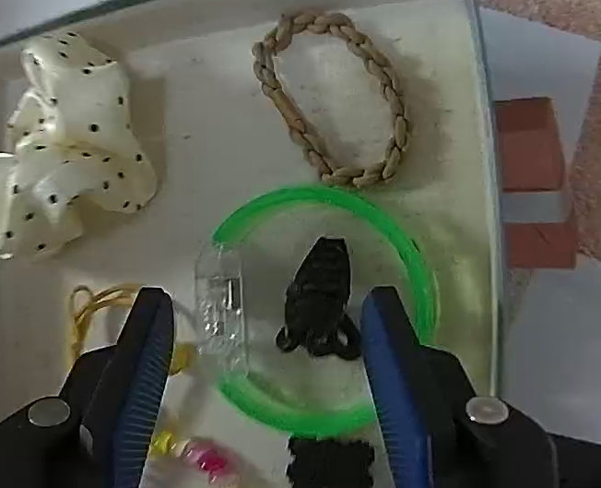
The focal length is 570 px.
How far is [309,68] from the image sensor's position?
0.596 feet

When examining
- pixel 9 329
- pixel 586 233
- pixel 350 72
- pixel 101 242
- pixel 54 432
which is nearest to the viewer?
pixel 54 432

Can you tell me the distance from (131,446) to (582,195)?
13.9 cm

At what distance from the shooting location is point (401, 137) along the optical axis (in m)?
0.167

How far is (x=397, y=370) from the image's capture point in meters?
0.095

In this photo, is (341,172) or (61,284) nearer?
(341,172)

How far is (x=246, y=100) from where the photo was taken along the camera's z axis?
0.189m

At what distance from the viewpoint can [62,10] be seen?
95.7 centimetres

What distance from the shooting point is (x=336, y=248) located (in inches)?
6.81

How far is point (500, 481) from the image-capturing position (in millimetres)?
69

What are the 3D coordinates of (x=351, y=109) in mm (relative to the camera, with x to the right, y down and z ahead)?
(17, -42, 177)

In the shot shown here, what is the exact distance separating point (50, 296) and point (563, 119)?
0.204 meters

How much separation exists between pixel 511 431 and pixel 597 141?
0.112 metres

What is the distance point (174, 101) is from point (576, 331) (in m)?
0.158

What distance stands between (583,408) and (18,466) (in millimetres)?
155

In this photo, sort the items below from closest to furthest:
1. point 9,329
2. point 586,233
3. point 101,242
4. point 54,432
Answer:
point 54,432
point 586,233
point 101,242
point 9,329

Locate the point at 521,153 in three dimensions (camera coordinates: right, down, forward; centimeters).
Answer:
(6.7, -2.6, 16.2)

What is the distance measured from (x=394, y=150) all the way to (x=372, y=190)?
0.014 metres

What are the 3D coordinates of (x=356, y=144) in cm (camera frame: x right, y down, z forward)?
(1.8, -3.1, 17.6)

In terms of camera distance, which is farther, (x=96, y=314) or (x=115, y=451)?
(x=96, y=314)

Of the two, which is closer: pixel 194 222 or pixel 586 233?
pixel 586 233

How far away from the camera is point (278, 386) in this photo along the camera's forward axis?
0.185 m

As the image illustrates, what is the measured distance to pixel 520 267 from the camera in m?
0.163
